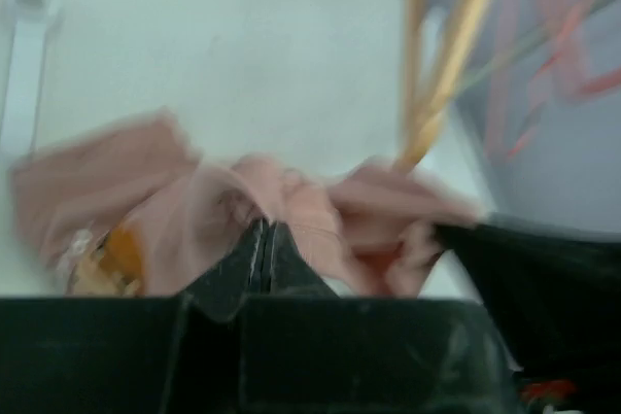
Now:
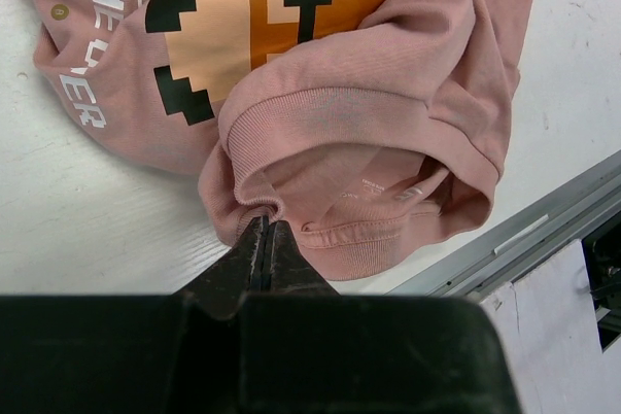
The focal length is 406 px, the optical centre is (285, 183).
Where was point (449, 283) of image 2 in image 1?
hidden
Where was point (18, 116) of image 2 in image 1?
hidden
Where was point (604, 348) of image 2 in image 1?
out of view
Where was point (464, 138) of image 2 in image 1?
hidden
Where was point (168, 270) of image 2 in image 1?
hidden
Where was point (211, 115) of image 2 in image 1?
hidden
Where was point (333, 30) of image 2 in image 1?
hidden
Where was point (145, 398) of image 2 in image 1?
on the gripper
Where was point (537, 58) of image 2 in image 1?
hidden
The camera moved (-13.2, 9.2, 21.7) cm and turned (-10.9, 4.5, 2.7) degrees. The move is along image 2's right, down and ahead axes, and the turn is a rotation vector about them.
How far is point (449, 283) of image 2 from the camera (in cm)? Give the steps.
Match in image 1: hidden, so can't triangulate
Depth by eye ~ 29.2 cm
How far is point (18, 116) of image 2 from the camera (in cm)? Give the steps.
Match in image 1: hidden, so can't triangulate
Depth by eye ~ 18.4 cm
